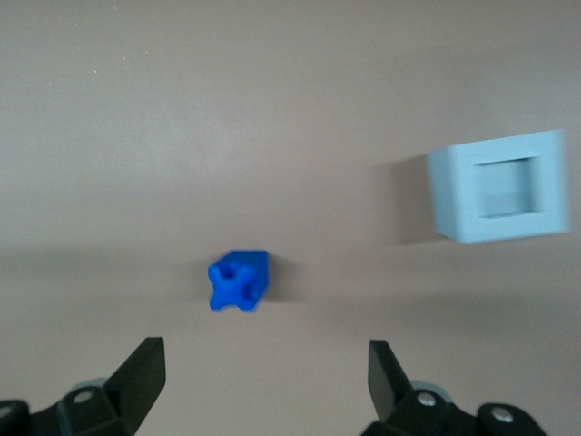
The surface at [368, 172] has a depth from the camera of 39.7 cm.
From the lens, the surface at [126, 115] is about 41.4 cm away.
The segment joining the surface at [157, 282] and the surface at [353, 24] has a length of 37.8 cm.
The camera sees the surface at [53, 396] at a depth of 45.9 cm.
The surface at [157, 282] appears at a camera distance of 43.1 cm.
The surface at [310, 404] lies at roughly 43.1 cm from the camera.
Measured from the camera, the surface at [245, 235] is 41.6 cm away.
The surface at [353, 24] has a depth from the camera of 38.3 cm.
